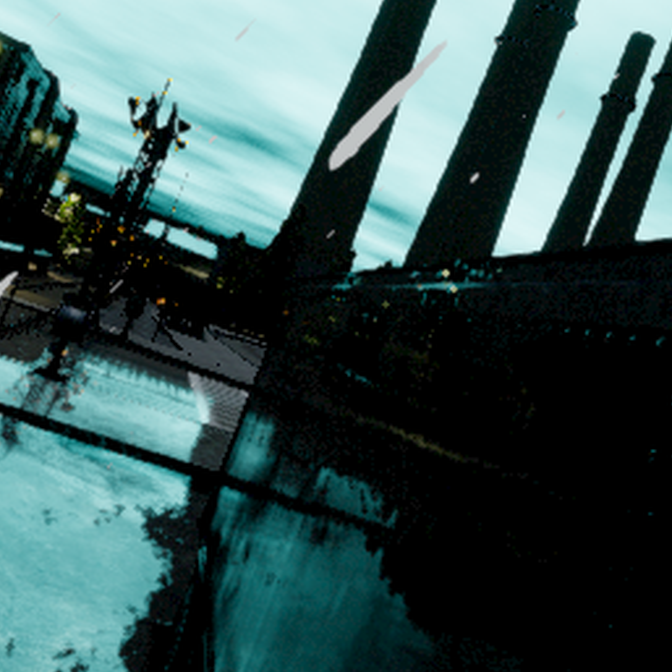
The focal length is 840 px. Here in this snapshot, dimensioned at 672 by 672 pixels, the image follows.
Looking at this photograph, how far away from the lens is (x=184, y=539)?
12.6 m

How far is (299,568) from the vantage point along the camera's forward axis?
4.21 metres

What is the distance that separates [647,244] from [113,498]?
12.4 metres

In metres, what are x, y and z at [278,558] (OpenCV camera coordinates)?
(-0.31, 1.26, 4.76)

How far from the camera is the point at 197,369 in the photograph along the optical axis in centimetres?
3628

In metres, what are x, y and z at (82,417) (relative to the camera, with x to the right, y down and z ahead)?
(-4.77, 1.56, 16.48)

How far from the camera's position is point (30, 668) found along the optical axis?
736 centimetres

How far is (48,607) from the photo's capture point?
28.4ft

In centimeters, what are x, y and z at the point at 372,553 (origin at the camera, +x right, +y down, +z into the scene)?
(15, 84, 321)

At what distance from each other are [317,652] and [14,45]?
7030 centimetres

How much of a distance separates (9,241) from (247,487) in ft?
144

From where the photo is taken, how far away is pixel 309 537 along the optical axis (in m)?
4.25

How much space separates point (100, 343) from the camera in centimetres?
3366

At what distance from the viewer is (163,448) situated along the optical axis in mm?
16313

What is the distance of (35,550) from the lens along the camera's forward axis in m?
10.1
